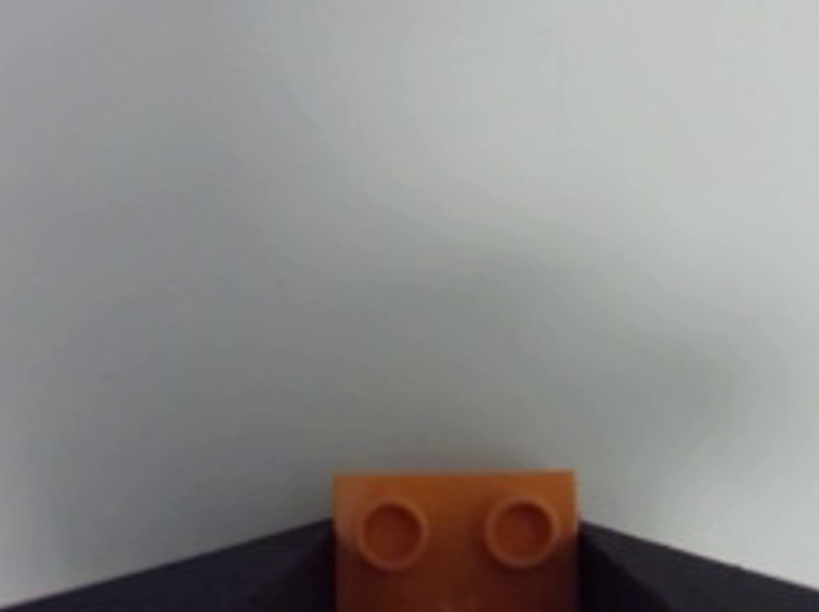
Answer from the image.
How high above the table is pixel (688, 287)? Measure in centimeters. about 0.0cm
